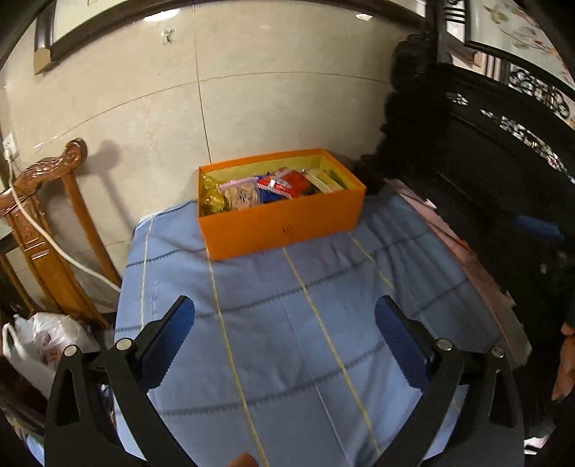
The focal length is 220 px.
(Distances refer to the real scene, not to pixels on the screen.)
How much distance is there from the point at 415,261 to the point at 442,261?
0.080 m

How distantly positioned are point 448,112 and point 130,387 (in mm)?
676

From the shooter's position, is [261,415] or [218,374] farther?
[218,374]

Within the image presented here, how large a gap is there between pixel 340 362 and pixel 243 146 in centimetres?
50.8

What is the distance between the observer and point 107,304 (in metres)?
0.709

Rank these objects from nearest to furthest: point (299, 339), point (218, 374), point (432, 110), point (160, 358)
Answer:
point (160, 358) < point (218, 374) < point (299, 339) < point (432, 110)

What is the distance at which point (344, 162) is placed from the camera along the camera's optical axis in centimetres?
62.5

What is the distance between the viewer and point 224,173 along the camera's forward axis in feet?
1.757

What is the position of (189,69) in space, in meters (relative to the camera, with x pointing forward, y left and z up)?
(0.344, 0.207, 0.359)

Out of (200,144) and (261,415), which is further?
(200,144)

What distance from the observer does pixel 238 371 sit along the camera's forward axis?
0.287m

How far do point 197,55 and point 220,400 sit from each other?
63.8 centimetres

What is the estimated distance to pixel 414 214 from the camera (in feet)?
1.777

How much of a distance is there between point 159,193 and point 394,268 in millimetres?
607

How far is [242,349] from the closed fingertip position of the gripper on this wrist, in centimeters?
24.3

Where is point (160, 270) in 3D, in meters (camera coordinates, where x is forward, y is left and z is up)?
(0.418, 0.266, -0.073)

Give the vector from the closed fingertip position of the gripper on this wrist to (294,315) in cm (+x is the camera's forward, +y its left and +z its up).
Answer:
(22.8, -1.6, -9.9)

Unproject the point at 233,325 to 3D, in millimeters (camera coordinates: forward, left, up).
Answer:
(344, 87, -149)

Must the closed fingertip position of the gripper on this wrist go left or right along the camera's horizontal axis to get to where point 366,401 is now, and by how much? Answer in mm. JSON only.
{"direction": "right", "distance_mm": 121}

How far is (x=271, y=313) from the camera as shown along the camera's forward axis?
360 millimetres

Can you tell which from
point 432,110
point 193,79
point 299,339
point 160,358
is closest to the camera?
point 160,358

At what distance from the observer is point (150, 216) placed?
0.547m

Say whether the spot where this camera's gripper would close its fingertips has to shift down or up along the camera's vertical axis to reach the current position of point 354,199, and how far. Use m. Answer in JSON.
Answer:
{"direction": "up", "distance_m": 0.111}

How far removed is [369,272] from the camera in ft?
1.372

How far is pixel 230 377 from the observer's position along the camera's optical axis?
27.9cm

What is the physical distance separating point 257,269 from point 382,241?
0.288 meters
